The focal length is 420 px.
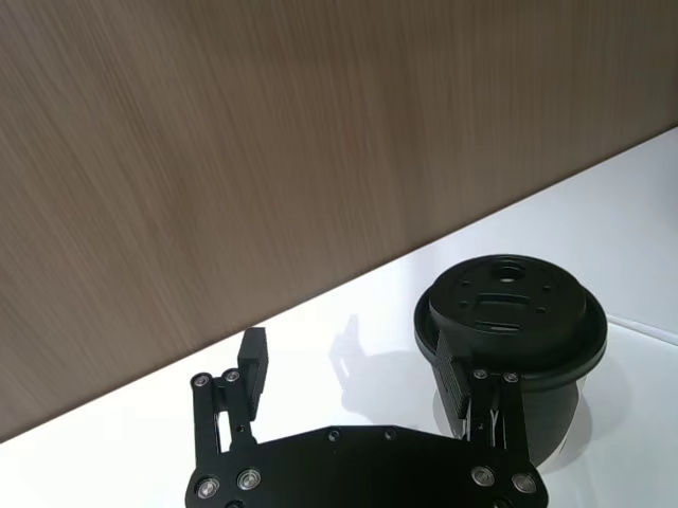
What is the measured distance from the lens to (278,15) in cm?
31.1

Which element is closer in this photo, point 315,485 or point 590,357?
point 315,485

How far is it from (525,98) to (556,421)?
1.224 ft

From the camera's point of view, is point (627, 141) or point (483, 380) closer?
point (483, 380)

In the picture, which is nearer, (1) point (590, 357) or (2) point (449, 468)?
(2) point (449, 468)

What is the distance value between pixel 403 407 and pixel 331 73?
0.269 metres

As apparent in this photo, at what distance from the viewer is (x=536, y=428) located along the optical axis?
0.627 ft

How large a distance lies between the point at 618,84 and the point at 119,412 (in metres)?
0.651

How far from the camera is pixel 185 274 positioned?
0.358m

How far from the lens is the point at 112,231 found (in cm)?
31.9

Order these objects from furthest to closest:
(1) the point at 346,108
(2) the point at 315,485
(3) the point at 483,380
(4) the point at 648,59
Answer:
1. (4) the point at 648,59
2. (1) the point at 346,108
3. (3) the point at 483,380
4. (2) the point at 315,485

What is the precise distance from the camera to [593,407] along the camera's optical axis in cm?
25.4

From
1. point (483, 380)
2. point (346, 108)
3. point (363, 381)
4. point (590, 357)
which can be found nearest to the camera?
point (483, 380)

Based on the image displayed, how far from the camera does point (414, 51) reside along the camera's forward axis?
37.2 centimetres

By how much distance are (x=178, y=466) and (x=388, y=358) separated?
6.67 inches

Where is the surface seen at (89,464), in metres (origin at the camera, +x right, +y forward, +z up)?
(-0.183, 0.303, -0.153)

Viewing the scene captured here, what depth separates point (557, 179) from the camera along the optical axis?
0.530m

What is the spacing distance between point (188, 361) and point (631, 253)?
0.417 meters

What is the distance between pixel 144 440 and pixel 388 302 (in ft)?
0.752

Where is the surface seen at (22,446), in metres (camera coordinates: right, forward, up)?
(-0.254, 0.332, -0.153)

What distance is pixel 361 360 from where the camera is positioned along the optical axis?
0.333m

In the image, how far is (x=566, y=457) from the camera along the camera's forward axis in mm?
232

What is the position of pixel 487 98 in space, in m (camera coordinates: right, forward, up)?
(0.155, 0.430, 0.163)
